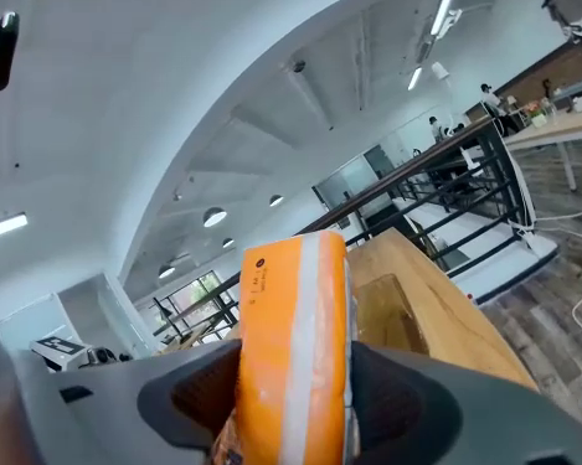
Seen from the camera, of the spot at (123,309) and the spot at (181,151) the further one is the spot at (123,309).
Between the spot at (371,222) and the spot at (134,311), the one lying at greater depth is the spot at (371,222).
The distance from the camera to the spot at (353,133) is 602 centimeters.
